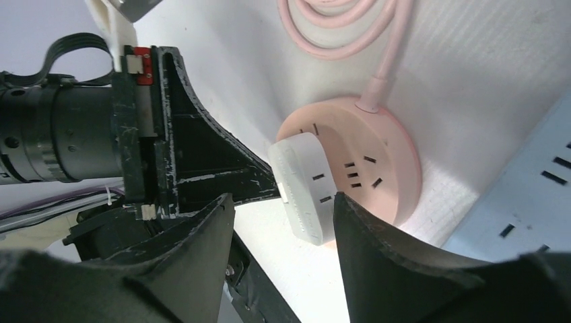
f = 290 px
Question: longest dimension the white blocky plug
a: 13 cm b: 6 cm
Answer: b

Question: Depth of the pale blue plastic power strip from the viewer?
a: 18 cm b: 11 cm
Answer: b

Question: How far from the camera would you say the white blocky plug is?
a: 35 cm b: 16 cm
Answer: b

